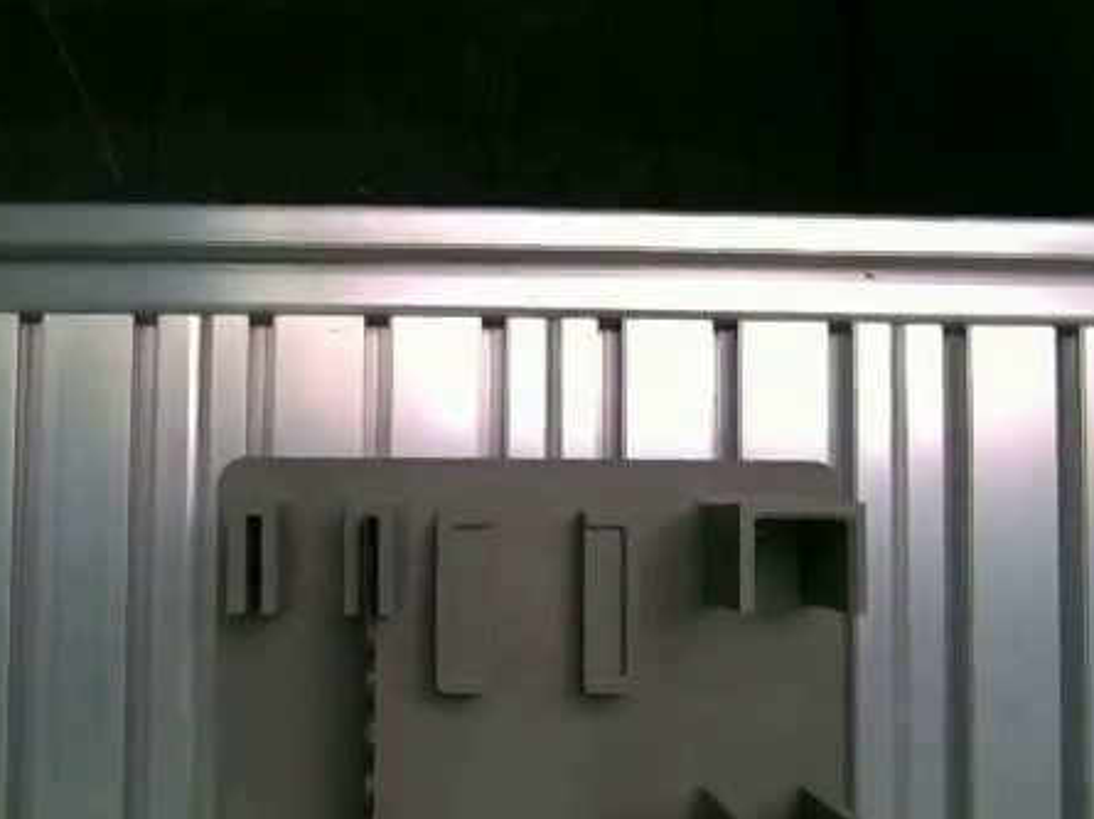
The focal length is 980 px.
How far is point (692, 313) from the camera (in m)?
0.335
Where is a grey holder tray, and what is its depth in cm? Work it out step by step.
Location: (603, 650)
Edge pixels: (220, 756), (846, 756)
Apparent size = 846 - 220 = 626 px
Actual size ≈ 20.8 cm
Distance from the camera = focal length · actual size / apparent size = 980 · 20.8 / 626 = 32.6 cm
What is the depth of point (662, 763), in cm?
32.2
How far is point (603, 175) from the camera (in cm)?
112.8
